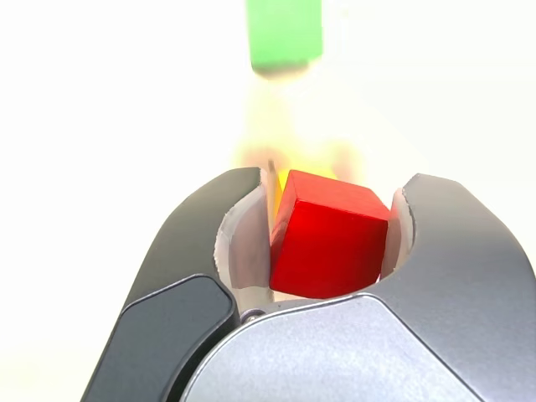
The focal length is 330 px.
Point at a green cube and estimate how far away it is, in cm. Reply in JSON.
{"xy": [285, 34], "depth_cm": 17.3}
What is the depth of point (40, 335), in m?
0.28
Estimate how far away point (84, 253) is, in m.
0.26
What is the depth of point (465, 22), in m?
0.21
